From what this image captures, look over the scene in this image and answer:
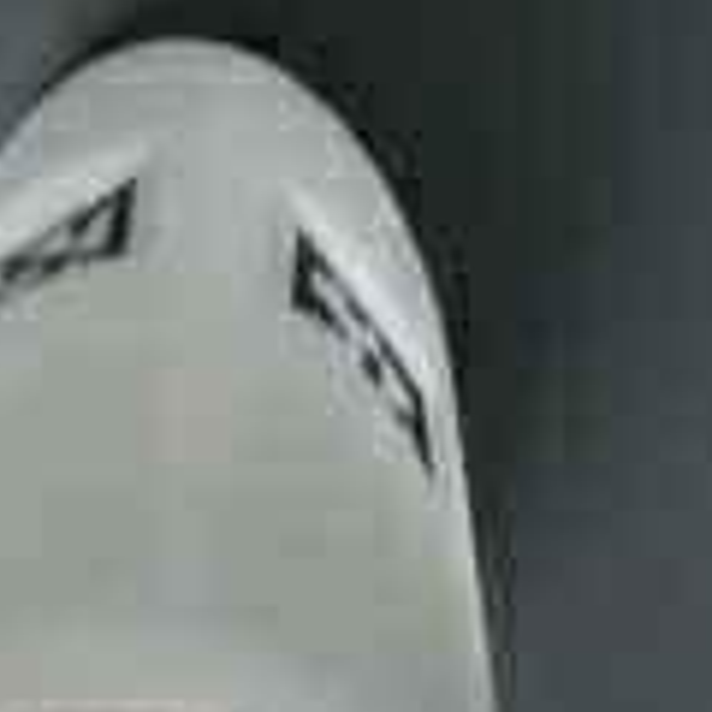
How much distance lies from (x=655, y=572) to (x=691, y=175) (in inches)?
1.56

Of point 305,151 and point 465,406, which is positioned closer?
point 305,151

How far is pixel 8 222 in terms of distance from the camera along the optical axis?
0.295 feet

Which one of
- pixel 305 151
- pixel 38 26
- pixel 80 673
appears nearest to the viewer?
pixel 80 673

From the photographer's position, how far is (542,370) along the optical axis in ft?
0.52

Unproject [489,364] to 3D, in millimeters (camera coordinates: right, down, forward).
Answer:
(23, 1, 158)

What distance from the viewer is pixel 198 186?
89 millimetres

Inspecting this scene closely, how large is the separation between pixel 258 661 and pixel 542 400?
105mm

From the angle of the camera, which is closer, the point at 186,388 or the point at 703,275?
the point at 186,388

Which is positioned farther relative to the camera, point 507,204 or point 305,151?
point 507,204

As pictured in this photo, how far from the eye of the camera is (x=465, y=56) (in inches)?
6.01

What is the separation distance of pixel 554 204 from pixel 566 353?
1.4cm

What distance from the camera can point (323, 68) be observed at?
153 mm

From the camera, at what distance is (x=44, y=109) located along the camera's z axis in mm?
108

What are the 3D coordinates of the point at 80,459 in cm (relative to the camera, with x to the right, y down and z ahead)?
(-1.9, 0.4, 6.7)

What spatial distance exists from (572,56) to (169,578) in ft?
0.36

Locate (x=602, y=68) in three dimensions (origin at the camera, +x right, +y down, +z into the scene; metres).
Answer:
(0.040, -0.027, 0.153)

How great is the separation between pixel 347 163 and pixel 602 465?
7.4 cm

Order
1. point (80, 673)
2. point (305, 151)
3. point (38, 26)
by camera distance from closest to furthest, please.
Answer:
point (80, 673)
point (305, 151)
point (38, 26)

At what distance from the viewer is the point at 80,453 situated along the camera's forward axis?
0.07 m

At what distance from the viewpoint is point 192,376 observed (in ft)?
0.24

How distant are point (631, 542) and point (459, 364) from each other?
0.04 metres

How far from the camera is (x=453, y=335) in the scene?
157mm
